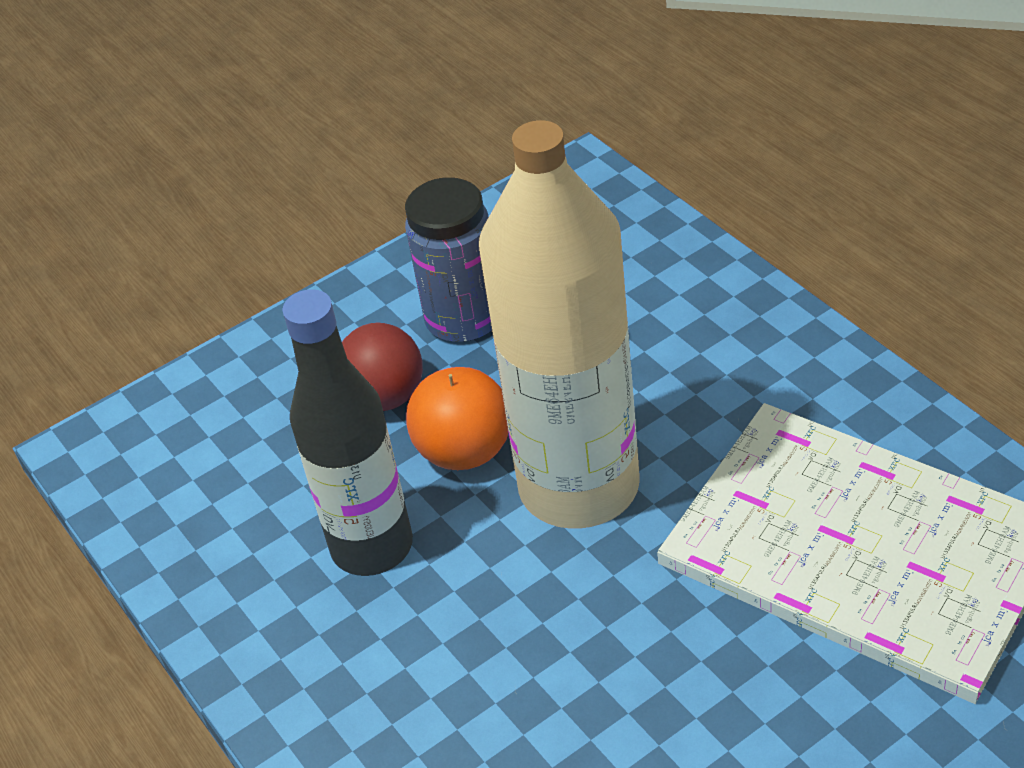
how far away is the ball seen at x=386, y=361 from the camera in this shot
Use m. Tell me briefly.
About 1.20 m from the camera.

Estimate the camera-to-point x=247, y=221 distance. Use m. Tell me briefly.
Looks like 2.43 m.

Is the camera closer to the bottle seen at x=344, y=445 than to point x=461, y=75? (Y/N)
Y.

